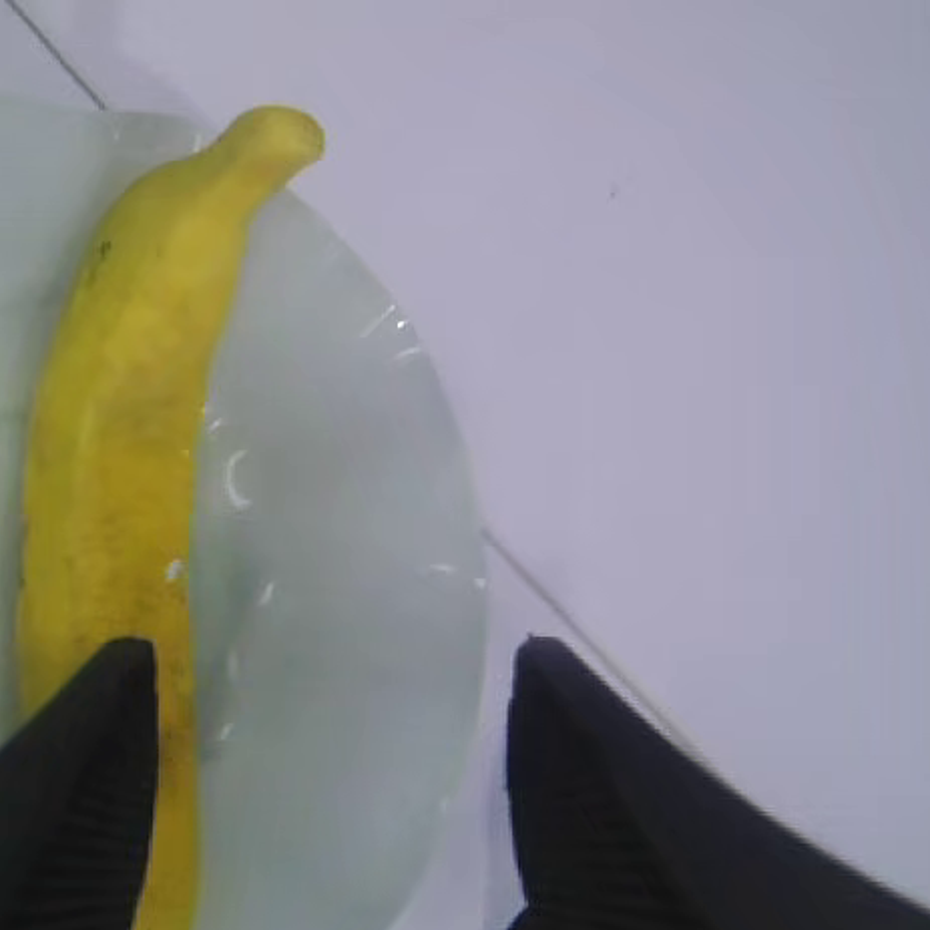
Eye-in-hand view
1. Pulling the banana at (107, 523) toward the side edge of the photo it's closest to: right or left?
left
2. To put the banana at (107, 523) at the image centre by turning the camera, should the camera turn right or left?
left
